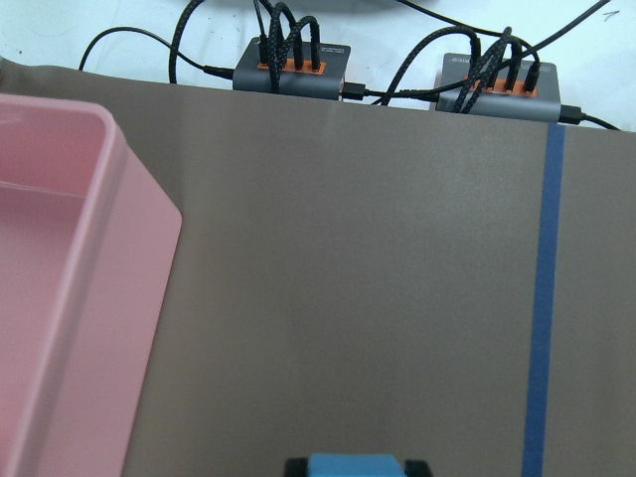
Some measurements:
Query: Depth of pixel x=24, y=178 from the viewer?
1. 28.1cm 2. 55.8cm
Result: 1
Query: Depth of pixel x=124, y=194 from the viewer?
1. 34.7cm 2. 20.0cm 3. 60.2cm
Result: 2
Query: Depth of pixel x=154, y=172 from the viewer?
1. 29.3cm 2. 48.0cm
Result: 1
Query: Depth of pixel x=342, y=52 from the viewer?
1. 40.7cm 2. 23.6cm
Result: 1
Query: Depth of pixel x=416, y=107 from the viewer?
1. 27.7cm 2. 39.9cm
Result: 2
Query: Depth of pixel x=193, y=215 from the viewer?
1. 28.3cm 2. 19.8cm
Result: 1
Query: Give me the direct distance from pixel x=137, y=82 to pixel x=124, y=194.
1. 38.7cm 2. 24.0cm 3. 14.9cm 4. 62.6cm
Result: 3
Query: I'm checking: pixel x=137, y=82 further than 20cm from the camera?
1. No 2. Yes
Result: 2
